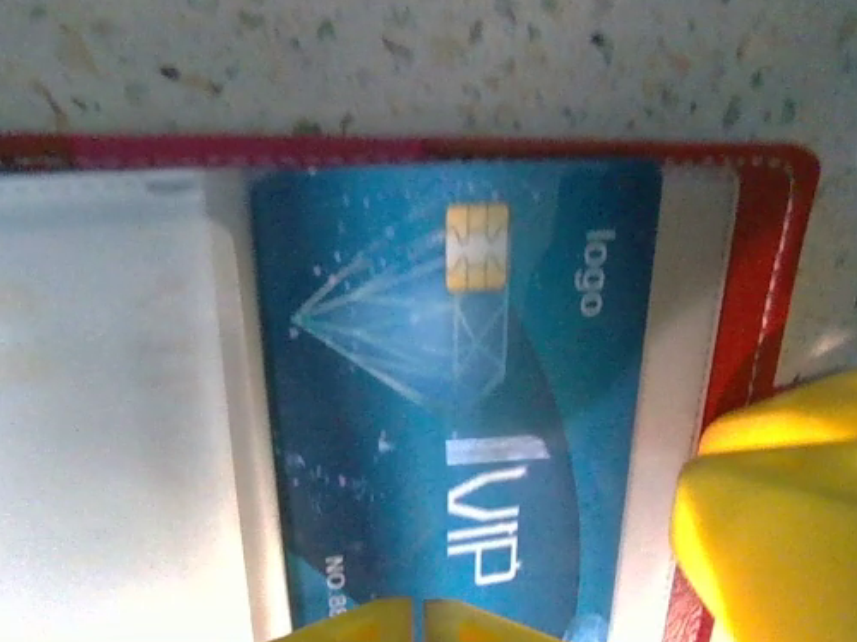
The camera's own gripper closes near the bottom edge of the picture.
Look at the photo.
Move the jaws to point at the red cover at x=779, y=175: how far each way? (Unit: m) About 0.055m to the right and 0.056m up.
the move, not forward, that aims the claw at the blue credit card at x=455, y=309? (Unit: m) It needs 0.005m to the right and 0.042m up.
